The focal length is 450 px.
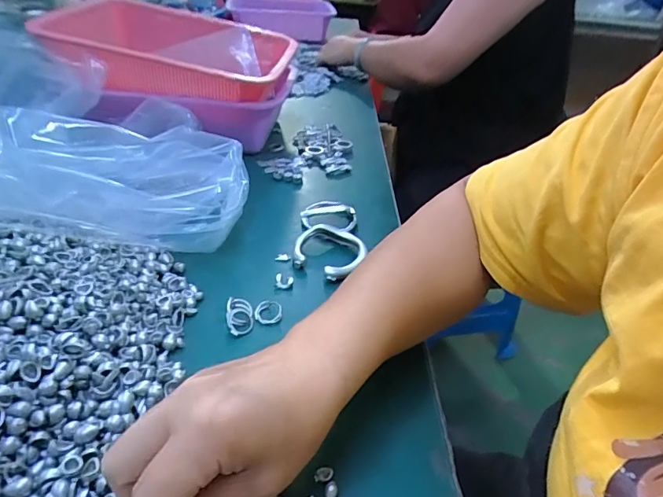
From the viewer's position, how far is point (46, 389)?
0.854 ft

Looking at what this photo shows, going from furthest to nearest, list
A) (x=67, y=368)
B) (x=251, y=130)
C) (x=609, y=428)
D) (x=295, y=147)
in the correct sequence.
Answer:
(x=295, y=147) → (x=251, y=130) → (x=67, y=368) → (x=609, y=428)

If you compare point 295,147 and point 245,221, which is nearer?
point 245,221

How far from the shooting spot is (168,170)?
0.451 m

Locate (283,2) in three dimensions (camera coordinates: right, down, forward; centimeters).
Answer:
(-9.6, -49.1, 89.1)

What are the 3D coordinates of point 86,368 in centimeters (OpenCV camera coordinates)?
(-15.4, 7.6, 28.1)

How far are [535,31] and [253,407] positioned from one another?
780mm

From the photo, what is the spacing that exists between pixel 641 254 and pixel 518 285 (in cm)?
11.3

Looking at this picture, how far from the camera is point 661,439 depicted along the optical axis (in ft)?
0.572

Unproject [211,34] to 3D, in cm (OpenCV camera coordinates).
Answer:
(-16.8, -29.9, 62.5)

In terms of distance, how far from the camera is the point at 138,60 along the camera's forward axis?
0.511m

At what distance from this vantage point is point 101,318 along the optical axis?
0.310 metres

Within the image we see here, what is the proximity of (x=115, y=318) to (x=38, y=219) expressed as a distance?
113mm

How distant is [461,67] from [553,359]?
91.1cm

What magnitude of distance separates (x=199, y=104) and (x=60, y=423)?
1.235ft

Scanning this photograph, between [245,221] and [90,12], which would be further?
[90,12]

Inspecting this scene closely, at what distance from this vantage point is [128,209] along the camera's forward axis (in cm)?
36.6

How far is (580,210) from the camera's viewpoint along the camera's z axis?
0.235 metres

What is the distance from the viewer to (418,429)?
286 millimetres

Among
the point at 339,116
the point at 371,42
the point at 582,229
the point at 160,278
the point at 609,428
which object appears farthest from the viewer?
the point at 371,42

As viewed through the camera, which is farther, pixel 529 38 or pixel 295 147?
pixel 529 38

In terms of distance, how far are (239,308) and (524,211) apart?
0.218m

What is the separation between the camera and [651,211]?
0.182m
